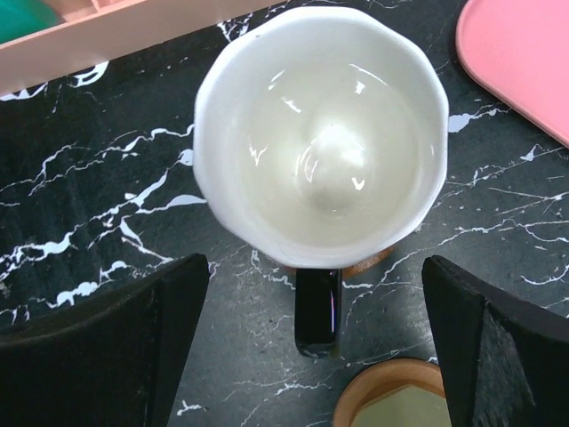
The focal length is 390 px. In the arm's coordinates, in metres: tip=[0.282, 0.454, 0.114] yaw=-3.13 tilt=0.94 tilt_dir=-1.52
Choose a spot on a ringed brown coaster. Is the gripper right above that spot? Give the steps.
Ringed brown coaster: pixel (394, 374)
Spot straight below the gripper: (312, 263)
Gap right in the image ≈ 0.040 m
Gap up in the image ≈ -0.071 m
Image right, in the arm's axes = (cos(yaw), sin(yaw)) = (cos(-3.13), sin(-3.13)) = (-1.000, -0.012)
Image up, in the arm's axes = (-sin(yaw), cos(yaw)) = (0.012, -1.000)
Move = gap right · image right + gap up · image up = 0.040 · (-1.000, -0.012) + (-0.071) · (0.012, -1.000) = (-0.041, 0.071) m
Goal = tip + move = (0.282, 0.454) + (-0.041, 0.071) = (0.241, 0.525) m
Distance to move = √((-0.041)² + 0.071²) = 0.082 m
Lined up (within 0.02 m)? 0.082 ≥ 0.02, so no
